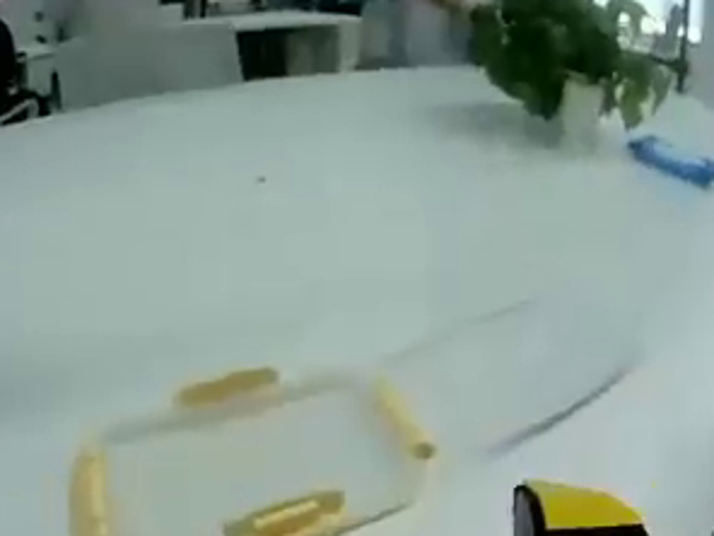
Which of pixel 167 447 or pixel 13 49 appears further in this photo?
pixel 13 49

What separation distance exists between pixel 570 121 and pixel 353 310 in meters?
0.60

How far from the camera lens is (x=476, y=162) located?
0.73 meters

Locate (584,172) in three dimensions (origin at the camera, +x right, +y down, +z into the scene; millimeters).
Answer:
(364, -142, 738)

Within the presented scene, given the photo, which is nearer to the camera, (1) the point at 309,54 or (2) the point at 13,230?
(2) the point at 13,230

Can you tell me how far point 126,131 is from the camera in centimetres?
82.9

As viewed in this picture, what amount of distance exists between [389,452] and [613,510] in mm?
215

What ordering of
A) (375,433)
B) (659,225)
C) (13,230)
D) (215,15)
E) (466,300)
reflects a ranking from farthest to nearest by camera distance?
1. (215,15)
2. (659,225)
3. (13,230)
4. (466,300)
5. (375,433)

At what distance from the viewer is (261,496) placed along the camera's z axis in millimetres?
259

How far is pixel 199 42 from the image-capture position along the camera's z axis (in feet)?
3.60

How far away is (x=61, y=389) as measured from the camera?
1.001 feet

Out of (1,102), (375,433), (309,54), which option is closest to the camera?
(375,433)

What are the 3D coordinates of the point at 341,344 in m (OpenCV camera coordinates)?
(-0.011, 0.056, 0.377)

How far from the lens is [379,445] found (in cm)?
29.8

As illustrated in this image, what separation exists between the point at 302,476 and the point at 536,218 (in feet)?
1.42

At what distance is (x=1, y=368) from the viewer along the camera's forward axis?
312 millimetres

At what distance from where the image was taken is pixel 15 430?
266 millimetres

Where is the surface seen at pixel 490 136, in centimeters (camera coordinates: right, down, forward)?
(24.1, -22.4, 85.9)

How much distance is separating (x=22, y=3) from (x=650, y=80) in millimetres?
4549

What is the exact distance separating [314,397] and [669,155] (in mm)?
824

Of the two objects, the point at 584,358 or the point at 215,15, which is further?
the point at 215,15

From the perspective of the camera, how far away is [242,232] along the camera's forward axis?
513mm

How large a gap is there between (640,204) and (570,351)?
15.54 inches
